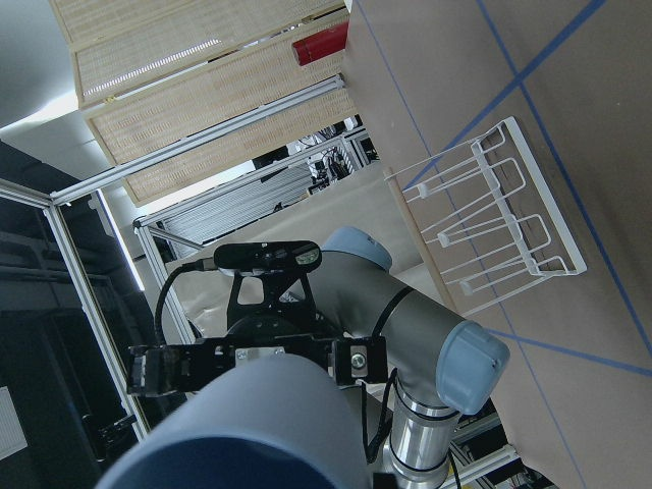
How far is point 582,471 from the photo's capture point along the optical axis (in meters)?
0.899

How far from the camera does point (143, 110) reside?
1.748 metres

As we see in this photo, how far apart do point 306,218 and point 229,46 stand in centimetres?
71.0

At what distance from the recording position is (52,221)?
1334 millimetres

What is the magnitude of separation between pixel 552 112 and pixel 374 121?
2.408ft

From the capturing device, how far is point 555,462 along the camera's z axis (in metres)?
1.020

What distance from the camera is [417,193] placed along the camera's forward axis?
115.7 cm

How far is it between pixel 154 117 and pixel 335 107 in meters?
0.688

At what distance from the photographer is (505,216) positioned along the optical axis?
2.438 feet

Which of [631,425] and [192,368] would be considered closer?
[192,368]

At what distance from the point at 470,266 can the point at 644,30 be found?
2.187ft

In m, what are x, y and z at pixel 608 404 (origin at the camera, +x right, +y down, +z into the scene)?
(0.424, 0.244, 0.703)

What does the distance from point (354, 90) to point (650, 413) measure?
3.308 ft

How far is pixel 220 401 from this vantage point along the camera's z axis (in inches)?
5.63

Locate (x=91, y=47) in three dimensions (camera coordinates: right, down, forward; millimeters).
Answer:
(-926, -770, 1846)

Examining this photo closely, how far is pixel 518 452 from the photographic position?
1.275 meters

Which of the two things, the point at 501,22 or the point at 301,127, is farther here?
the point at 301,127

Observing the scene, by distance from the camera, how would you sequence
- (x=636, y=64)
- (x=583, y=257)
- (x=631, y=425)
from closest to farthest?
1. (x=636, y=64)
2. (x=583, y=257)
3. (x=631, y=425)

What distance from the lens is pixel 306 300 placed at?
394 millimetres

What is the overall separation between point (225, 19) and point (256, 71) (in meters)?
0.244

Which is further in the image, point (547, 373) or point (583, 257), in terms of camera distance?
point (547, 373)

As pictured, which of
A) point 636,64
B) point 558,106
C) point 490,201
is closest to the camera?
point 636,64

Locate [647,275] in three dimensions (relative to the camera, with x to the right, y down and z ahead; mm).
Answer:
(350, 36, 510)
